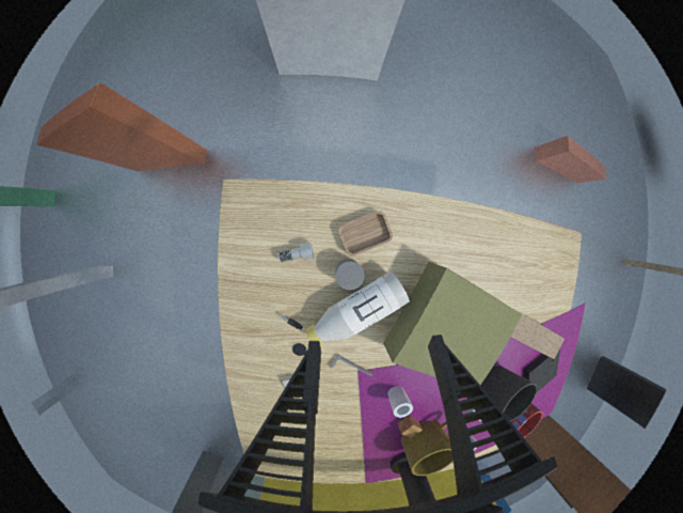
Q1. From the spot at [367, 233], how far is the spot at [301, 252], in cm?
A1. About 9.7cm.

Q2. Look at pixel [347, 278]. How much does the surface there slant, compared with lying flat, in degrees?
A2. About 0°.

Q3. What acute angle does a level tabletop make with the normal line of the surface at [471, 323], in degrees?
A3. About 90°.

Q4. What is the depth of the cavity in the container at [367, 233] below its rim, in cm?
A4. About 1.2cm.

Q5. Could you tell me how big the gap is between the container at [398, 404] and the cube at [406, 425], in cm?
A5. About 6.0cm.

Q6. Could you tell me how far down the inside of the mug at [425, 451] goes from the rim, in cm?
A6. About 7.8cm.

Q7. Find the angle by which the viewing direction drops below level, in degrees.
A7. About 83°.

